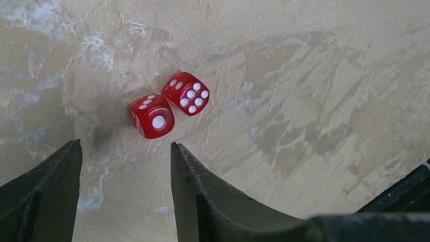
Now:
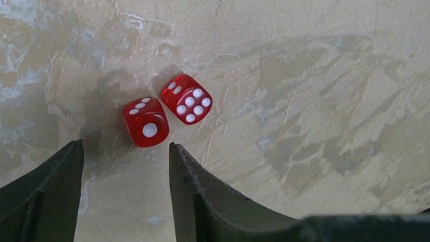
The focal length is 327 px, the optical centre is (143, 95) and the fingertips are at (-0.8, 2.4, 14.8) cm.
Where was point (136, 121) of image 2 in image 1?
[145, 116]
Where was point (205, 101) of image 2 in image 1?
[203, 93]
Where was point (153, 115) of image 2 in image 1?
[160, 109]
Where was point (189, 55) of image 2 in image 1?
[186, 55]
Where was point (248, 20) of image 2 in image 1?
[233, 22]
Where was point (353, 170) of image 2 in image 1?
[332, 151]
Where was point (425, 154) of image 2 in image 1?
[390, 132]
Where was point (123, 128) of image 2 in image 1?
[133, 123]
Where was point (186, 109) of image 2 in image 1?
[188, 101]
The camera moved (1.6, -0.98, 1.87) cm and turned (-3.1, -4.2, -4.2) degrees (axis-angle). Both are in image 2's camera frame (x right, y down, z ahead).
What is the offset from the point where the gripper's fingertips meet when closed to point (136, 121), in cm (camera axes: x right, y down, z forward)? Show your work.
Match in image 1: (145, 116)
Lens distortion: small
Without the rotation = (145, 116) rotated by (3.1, 4.2, 4.2) degrees = (168, 99)
Parallax in x = 168 - 136 = 32 px
Pixels from centre = 168 - 143 = 25 px
Depth = (focal length · move right - pixels from centre · move ahead) / parallax = (327 · 1.6 - 25 · 1.87) / 32 = (523.2 - 46.75) / 32 = 476.45 / 32 = 14.9 cm
Right of the camera = (x - centre x) · depth / focal length = (136 - 143) · 14.9 / 327 = -0.3 cm
Down from the camera = (y - centre y) · depth / focal length = (121 - 95) · 14.9 / 327 = 1.2 cm
From the fingertips = (right, down, depth) - fingertips = (-0.3, 1.2, 14.9) - (-0.8, 2.4, 14.8) = (0.5, -1.2, 0.1) cm
If I closed now, would that point be between the fingertips? maybe
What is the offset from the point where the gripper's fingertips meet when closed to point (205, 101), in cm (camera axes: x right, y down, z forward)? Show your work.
Match in image 1: (203, 93)
Lens distortion: small
Without the rotation = (203, 93) rotated by (3.1, 4.2, 4.2) degrees = (229, 80)
Parallax in x = 229 - 205 = 24 px
Pixels from centre = 229 - 143 = 86 px
Depth = (focal length · move right - pixels from centre · move ahead) / parallax = (327 · 1.6 - 86 · 1.87) / 24 = (523.2 - 160.82) / 24 = 362.38 / 24 = 15.1 cm
Right of the camera = (x - centre x) · depth / focal length = (205 - 143) · 15.1 / 327 = 2.9 cm
Down from the camera = (y - centre y) · depth / focal length = (101 - 95) · 15.1 / 327 = 0.3 cm
From the fingertips = (right, down, depth) - fingertips = (2.9, 0.3, 15.1) - (-0.8, 2.4, 14.8) = (3.7, -2.1, 0.3) cm
If I closed now, would that point be between the fingertips? no
